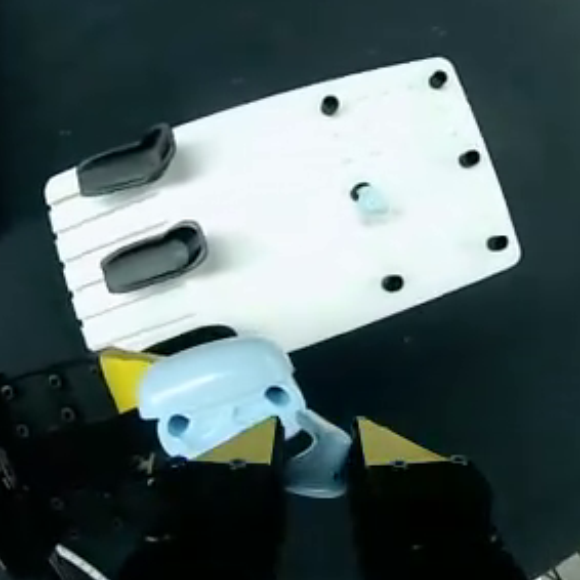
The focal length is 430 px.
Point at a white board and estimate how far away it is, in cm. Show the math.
Pixel: (263, 173)
Edge pixels: (243, 104), (316, 341)
Size in the image = sqrt((316 - 243)^2 + (341 - 104)^2) = 248 px
Real size ≈ 16.0 cm
Depth = focal length * real size / size in the image = 430 * 16.0 / 248 = 27.7 cm
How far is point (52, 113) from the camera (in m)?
0.259
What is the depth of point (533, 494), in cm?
29.3
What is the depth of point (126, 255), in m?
0.231
